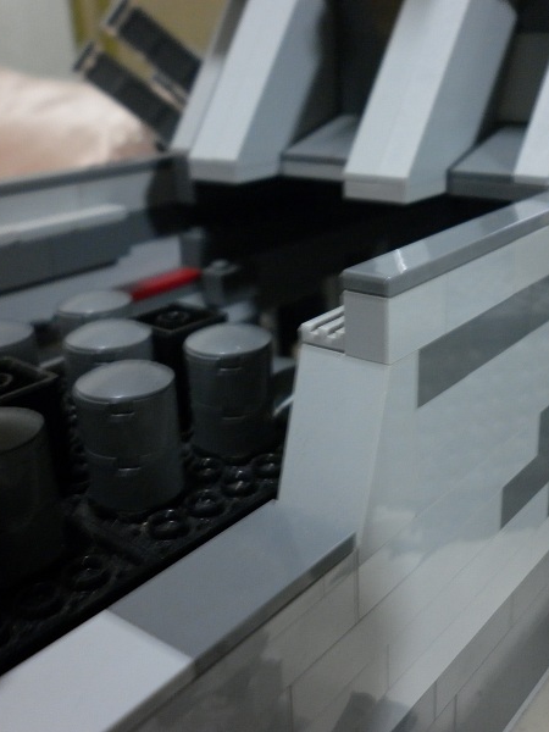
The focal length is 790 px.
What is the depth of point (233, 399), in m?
0.14
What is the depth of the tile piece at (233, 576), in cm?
10.5
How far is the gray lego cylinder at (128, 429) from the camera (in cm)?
13.1
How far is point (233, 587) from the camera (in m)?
0.10
